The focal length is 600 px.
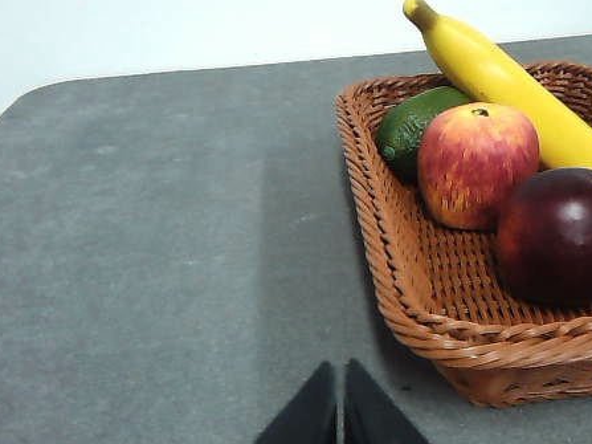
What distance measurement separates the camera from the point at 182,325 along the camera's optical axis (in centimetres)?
32.2

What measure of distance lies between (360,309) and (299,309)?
33 millimetres

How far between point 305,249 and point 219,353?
96 millimetres

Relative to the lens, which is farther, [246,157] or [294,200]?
[246,157]

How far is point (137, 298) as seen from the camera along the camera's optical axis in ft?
1.133

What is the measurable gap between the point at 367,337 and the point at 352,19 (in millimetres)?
479

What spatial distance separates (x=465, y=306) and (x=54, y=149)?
39.5cm

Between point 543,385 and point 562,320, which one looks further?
point 562,320

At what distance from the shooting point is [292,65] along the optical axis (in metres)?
0.700

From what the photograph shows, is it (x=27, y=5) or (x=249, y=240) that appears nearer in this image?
(x=249, y=240)

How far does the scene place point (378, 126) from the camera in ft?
1.394

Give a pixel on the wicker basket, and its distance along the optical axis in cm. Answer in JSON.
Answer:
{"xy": [437, 320], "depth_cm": 21.3}

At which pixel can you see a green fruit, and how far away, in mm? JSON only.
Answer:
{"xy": [417, 127], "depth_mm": 380}

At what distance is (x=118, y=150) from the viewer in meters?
0.529

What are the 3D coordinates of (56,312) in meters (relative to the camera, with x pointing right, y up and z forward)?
(-0.131, -0.050, 0.342)

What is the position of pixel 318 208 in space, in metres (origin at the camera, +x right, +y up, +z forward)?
(0.016, 0.009, 0.414)

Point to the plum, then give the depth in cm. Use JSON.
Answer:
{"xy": [566, 235], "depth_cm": 25.3}

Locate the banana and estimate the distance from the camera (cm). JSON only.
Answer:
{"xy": [517, 88], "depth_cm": 37.9}

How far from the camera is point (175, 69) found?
70.6 centimetres

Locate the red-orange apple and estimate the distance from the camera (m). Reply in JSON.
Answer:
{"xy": [477, 163], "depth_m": 0.317}

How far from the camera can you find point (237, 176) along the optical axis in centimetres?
46.7

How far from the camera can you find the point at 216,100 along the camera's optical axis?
61.9 centimetres
